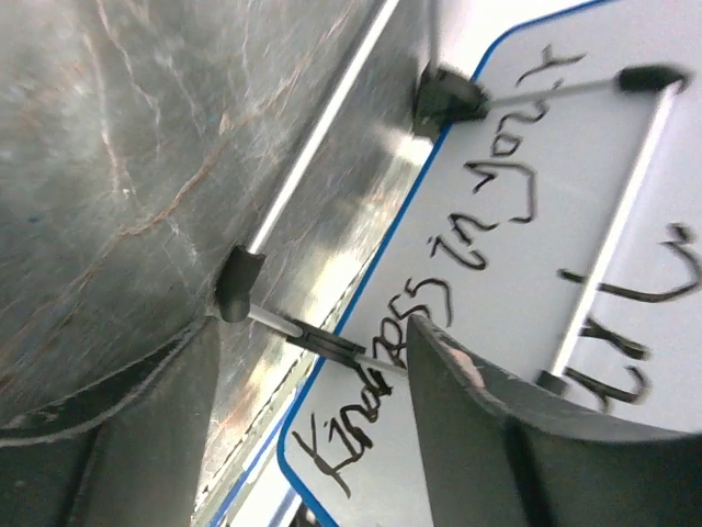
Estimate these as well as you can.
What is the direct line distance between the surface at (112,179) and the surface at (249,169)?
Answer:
2.0 in
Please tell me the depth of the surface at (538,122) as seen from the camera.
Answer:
9.6 in
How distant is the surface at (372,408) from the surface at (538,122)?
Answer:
6.4 in
